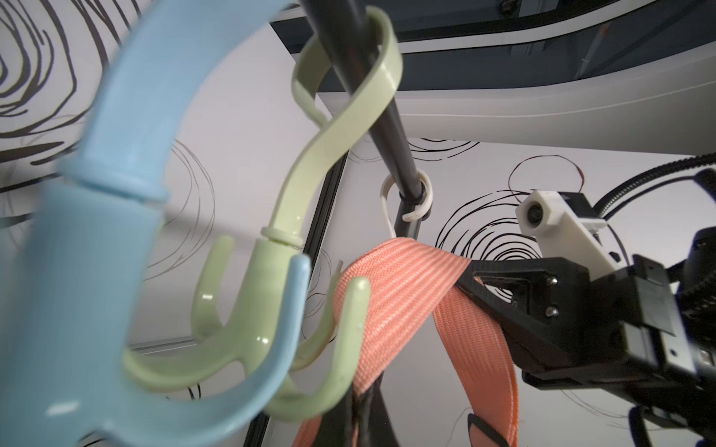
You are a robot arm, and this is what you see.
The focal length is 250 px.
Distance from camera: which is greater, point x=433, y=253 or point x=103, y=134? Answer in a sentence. Point x=433, y=253 is further.
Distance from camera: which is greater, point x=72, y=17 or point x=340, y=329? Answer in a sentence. Point x=72, y=17 is further.
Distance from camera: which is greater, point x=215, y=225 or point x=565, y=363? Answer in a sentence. Point x=215, y=225 is further.
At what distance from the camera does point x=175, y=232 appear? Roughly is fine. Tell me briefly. Roughly 36 cm.
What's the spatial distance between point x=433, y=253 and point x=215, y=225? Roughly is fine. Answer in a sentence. It's about 38 cm.
